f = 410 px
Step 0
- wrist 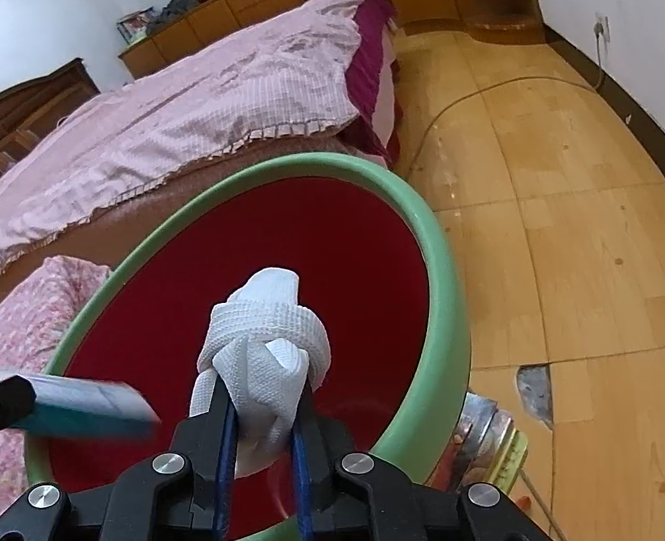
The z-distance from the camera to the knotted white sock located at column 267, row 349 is 10.6cm.
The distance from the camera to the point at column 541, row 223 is 94.2cm.
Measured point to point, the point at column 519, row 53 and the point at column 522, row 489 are 197.7cm apart.
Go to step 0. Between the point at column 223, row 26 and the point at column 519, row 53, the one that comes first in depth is the point at column 519, row 53.
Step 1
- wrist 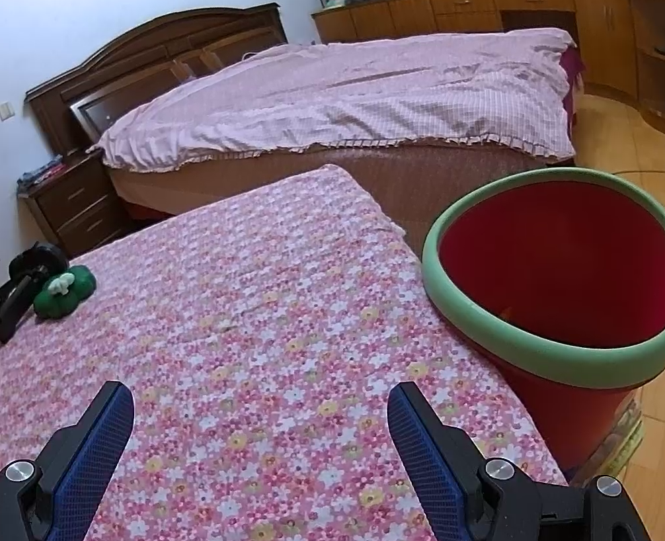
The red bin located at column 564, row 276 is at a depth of 41.2cm.
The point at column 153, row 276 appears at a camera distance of 43.9cm.
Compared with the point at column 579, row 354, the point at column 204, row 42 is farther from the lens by 218.0cm.
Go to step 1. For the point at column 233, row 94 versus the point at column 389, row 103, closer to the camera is the point at column 389, row 103.
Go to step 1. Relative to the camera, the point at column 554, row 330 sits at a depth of 46.3cm.
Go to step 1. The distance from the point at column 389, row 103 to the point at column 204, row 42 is 208.5cm.
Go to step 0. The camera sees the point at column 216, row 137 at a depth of 70.8cm.
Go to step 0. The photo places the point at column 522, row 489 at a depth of 54.2cm.
